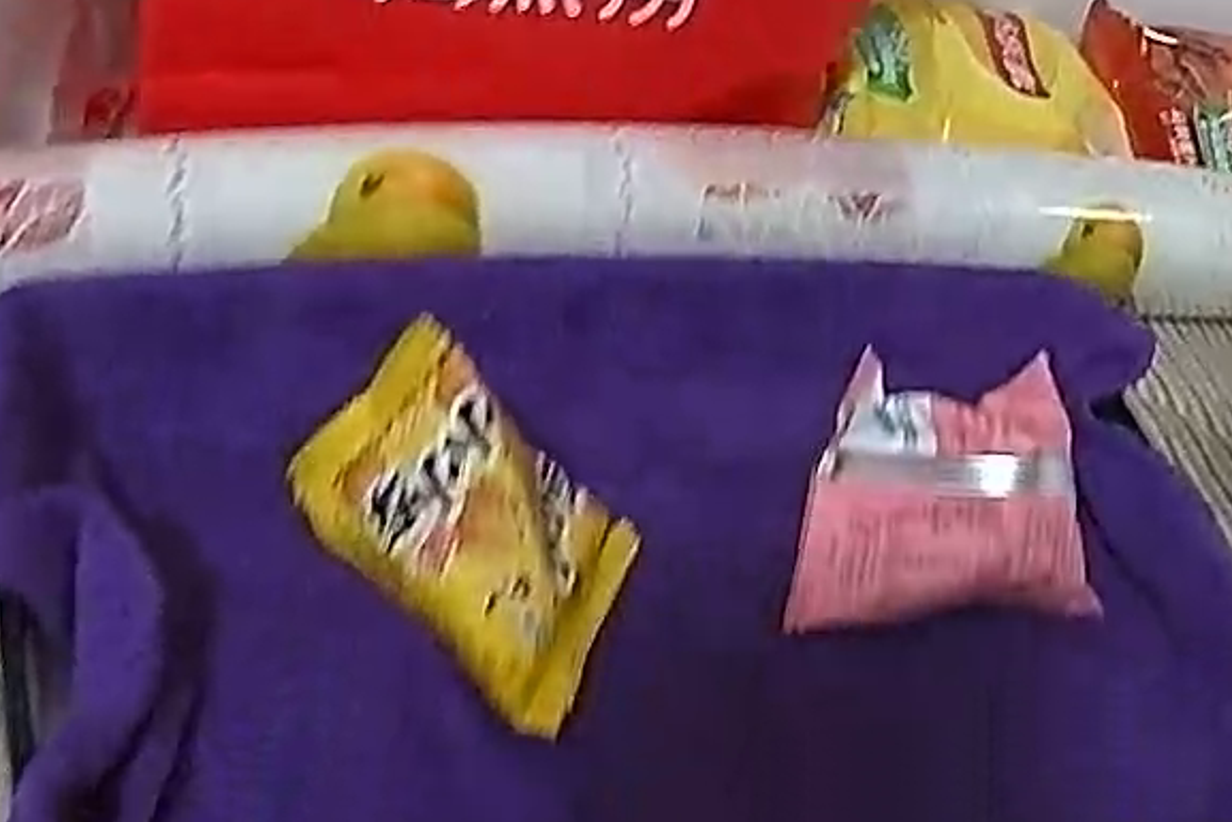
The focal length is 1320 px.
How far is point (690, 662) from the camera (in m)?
0.330
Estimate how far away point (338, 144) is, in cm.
32.7
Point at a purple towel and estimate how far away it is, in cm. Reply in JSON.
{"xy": [656, 786], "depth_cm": 30.4}
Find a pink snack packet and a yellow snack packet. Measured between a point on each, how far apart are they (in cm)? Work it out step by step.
Pink snack packet: at (946, 515), depth ~ 34.1 cm
Yellow snack packet: at (460, 532), depth ~ 28.7 cm
Offset in the image plane ~ 12.1 cm
Depth offset = 34.1 - 28.7 = 5.4 cm
Distance = sqrt(offset in the image plane**2 + depth offset**2) = sqrt(12.1**2 + 5.4**2) = 13.3 cm
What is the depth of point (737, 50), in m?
0.390
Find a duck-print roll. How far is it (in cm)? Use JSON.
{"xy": [334, 242], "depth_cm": 33.0}
